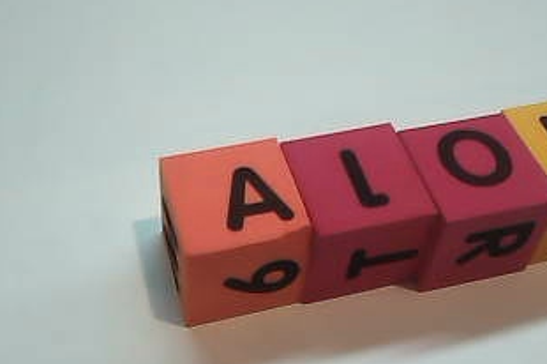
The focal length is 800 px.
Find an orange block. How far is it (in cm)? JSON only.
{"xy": [233, 216], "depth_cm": 31.3}
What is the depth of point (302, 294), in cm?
34.2
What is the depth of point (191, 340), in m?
0.335
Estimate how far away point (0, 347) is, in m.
0.330
